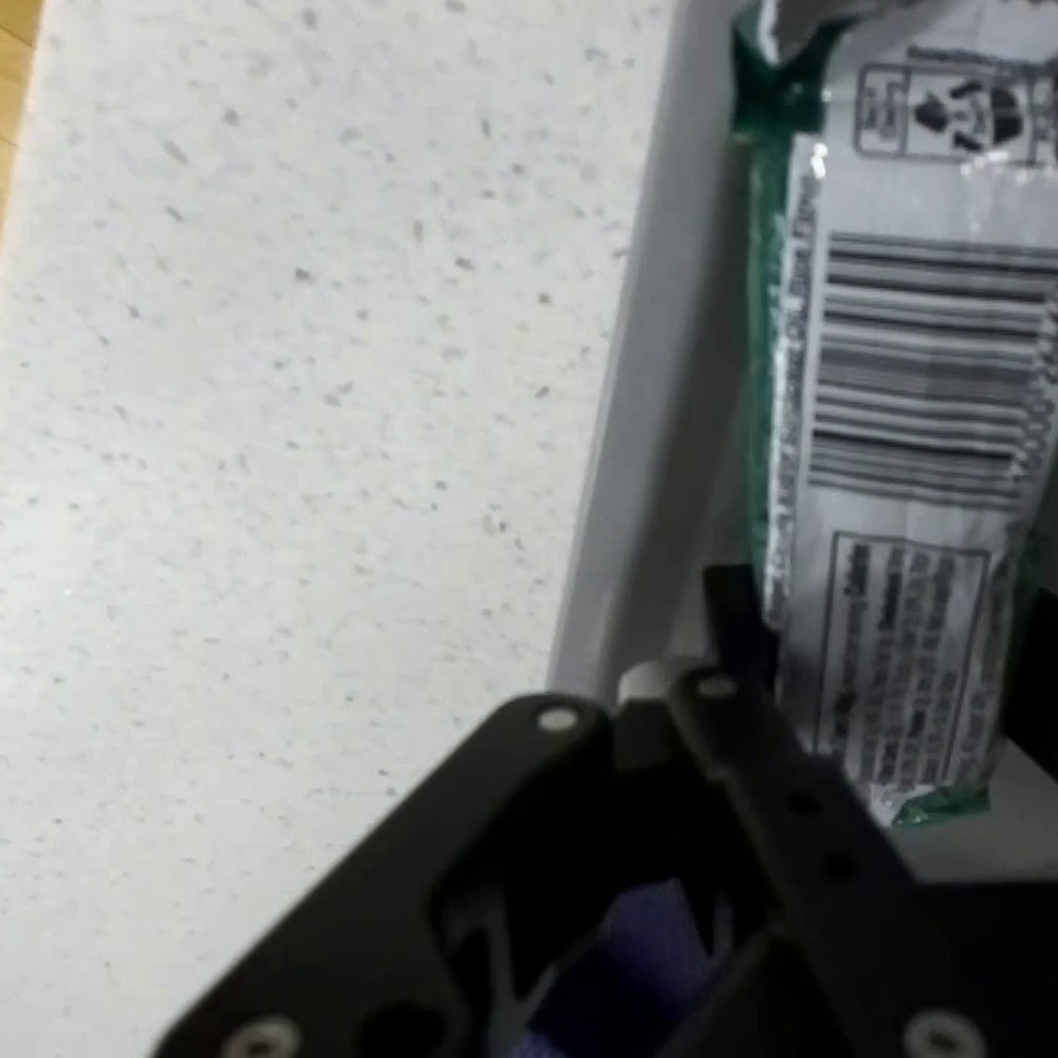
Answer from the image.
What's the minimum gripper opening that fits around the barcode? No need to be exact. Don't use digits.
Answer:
One inch.
